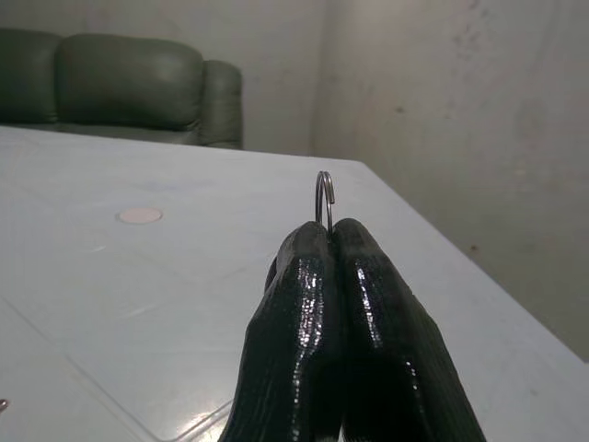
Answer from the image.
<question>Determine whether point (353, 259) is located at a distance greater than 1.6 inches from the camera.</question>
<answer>Yes.</answer>
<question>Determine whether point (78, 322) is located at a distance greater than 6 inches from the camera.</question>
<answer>Yes.</answer>
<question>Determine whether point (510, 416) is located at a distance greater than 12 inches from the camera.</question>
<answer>No.</answer>
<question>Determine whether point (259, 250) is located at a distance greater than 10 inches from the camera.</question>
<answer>Yes.</answer>
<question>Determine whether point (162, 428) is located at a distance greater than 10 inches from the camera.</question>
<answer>No.</answer>
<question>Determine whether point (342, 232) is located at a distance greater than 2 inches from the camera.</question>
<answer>Yes.</answer>
